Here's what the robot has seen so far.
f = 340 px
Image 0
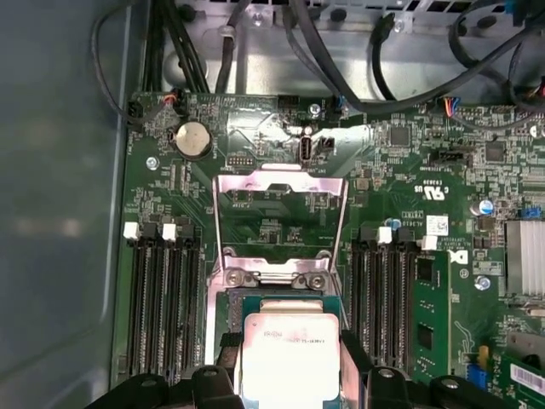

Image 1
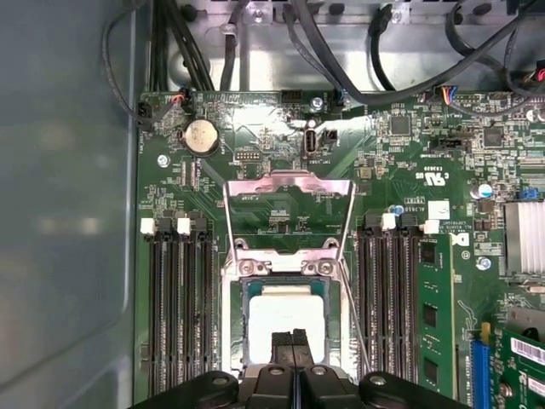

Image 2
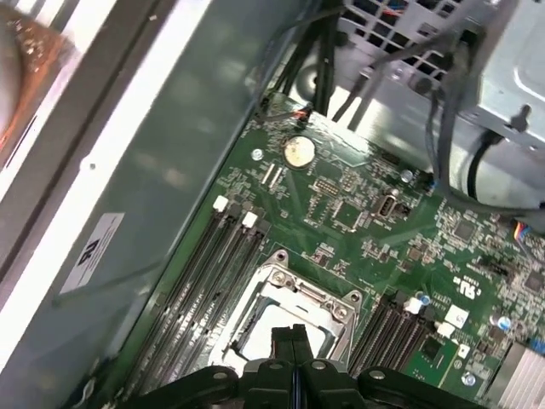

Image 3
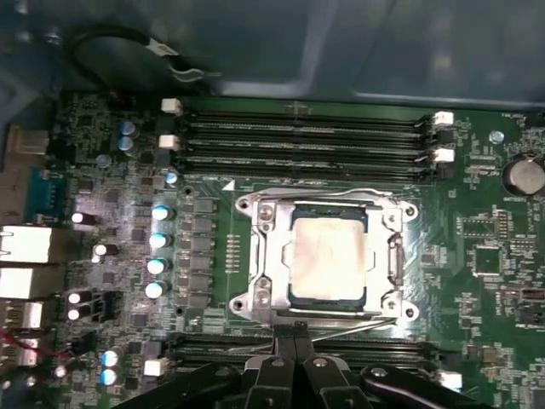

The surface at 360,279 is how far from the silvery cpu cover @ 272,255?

49 mm.

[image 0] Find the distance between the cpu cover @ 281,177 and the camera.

149 mm.

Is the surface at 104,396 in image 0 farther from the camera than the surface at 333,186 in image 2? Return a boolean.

False

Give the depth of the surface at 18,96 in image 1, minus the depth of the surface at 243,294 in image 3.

-71 mm.

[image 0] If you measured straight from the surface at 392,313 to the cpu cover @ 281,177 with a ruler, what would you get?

104 mm.

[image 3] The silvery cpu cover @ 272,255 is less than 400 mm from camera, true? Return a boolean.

True

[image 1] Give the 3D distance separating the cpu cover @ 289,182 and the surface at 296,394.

121 mm.

